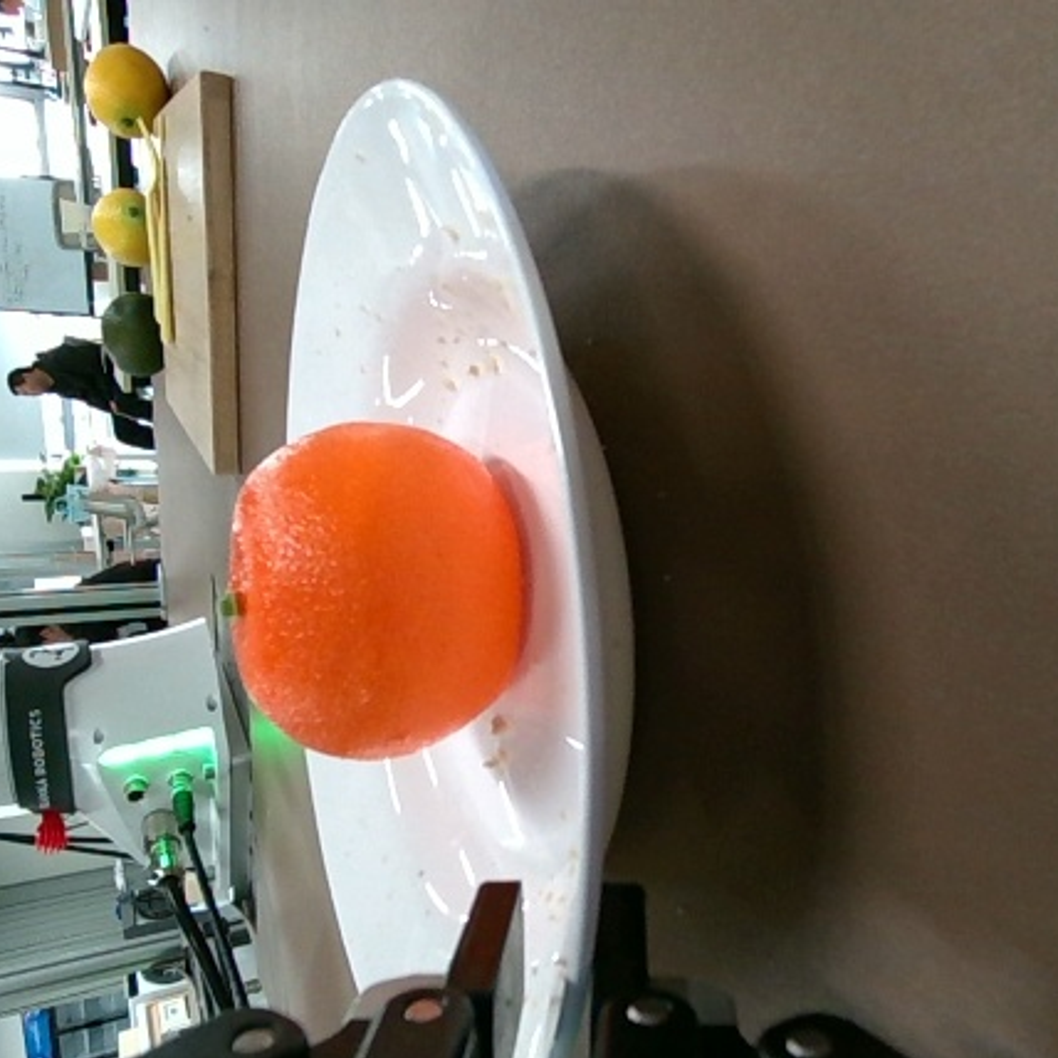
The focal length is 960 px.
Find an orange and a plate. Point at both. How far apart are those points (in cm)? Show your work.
Orange: pixel (379, 557), depth ≈ 17.9 cm
Plate: pixel (423, 322), depth ≈ 23.1 cm
Gap across the image ≈ 5.9 cm
Depth gap = 23.1 − 17.9 = 5.2 cm
Distance = √(gap across the image² + depth gap²) = √(5.9² + 5.2²) = 7.9 cm
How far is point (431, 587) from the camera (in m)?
0.182
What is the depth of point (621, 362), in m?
0.183
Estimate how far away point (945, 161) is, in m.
0.114
